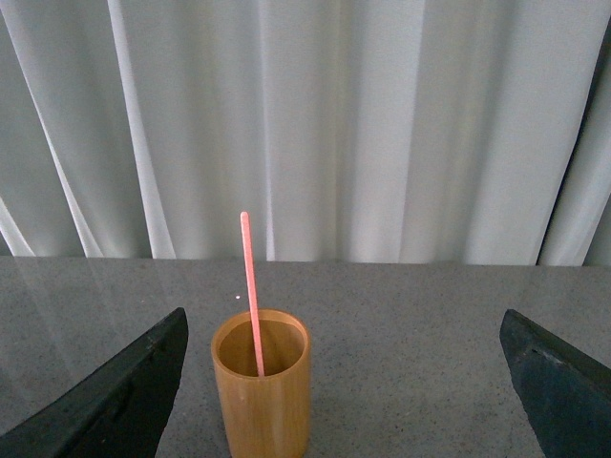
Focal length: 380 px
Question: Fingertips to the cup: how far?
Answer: Roughly 0.229 metres

